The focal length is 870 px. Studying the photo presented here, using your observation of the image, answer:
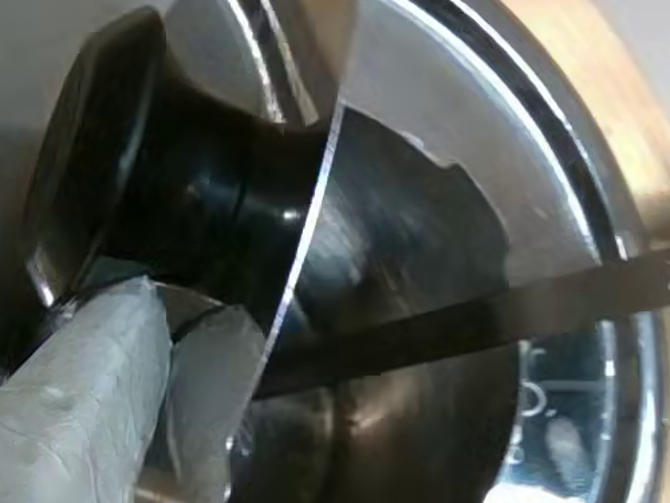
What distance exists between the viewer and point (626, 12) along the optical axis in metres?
0.300

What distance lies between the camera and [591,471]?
0.245 metres

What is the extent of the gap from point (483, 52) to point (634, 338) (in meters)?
0.098

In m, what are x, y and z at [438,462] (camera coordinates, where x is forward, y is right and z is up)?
(0.232, 0.028, -0.058)

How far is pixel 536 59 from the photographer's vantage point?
0.271 m

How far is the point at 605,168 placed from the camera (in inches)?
10.65

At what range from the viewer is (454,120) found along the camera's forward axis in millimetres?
256

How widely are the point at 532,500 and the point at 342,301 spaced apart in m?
0.078

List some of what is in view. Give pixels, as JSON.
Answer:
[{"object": "stainless lid", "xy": [290, 35]}]

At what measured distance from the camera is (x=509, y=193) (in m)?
0.257

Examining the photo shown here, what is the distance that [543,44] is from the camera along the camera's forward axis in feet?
0.898

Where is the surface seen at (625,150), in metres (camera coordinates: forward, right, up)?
(0.277, 0.093, 0.032)

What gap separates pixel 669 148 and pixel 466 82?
3.12 inches

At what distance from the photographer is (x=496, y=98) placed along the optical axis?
26.3 cm

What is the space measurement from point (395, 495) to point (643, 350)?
3.64 inches
